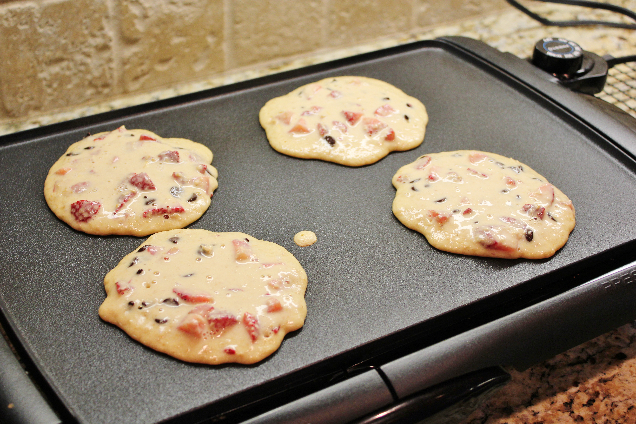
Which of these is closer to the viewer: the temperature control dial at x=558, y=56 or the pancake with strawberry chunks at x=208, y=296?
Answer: The pancake with strawberry chunks
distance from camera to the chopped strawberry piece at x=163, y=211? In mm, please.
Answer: 542 mm
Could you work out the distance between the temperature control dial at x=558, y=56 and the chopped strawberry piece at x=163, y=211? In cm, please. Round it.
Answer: 36 cm
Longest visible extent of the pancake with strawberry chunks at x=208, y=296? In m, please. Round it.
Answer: 0.12 m
